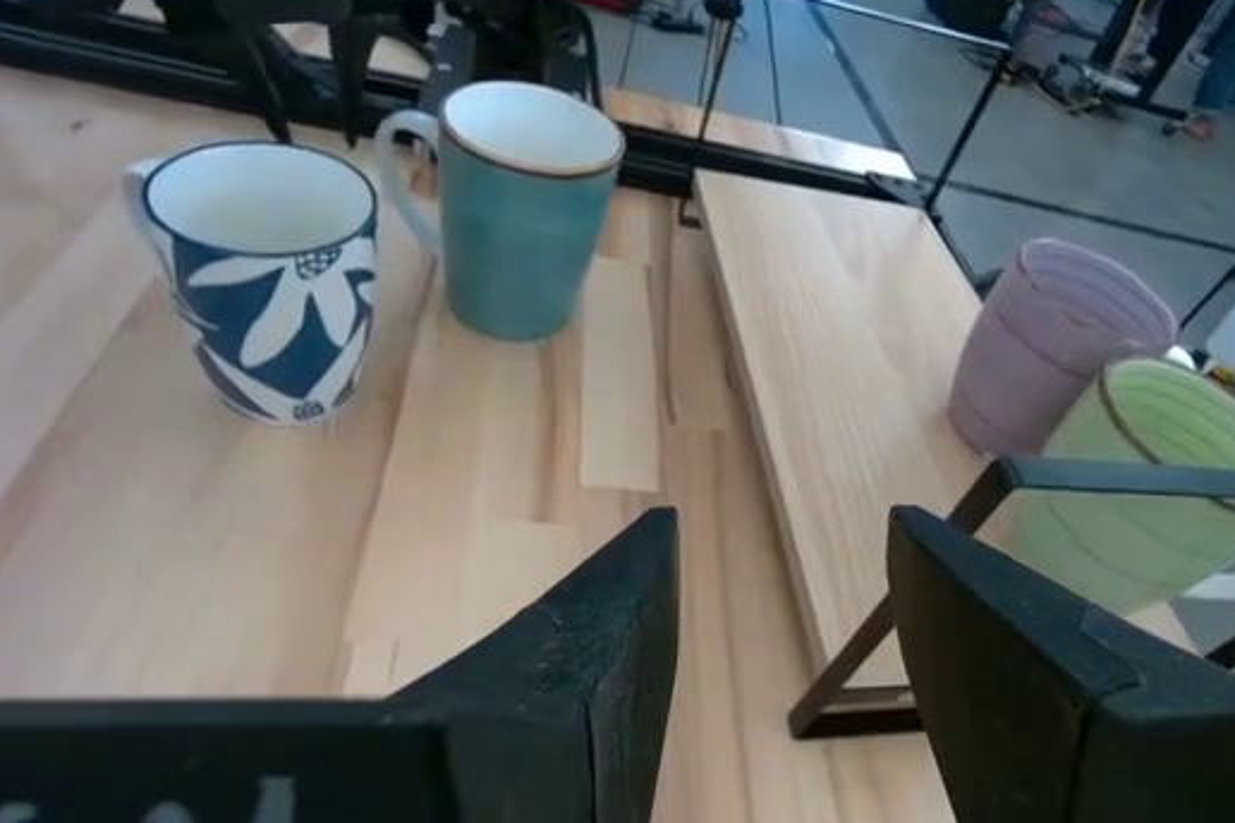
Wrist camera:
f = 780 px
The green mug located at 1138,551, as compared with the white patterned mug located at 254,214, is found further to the right in the image.
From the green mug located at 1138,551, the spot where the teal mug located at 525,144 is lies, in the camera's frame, 0.268 m left, 0.193 m up and 0.093 m forward.
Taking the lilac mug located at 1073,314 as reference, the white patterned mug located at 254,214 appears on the left side in the photo.
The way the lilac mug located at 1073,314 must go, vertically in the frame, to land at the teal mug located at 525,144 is up.
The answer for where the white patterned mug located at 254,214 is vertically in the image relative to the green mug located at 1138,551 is up.
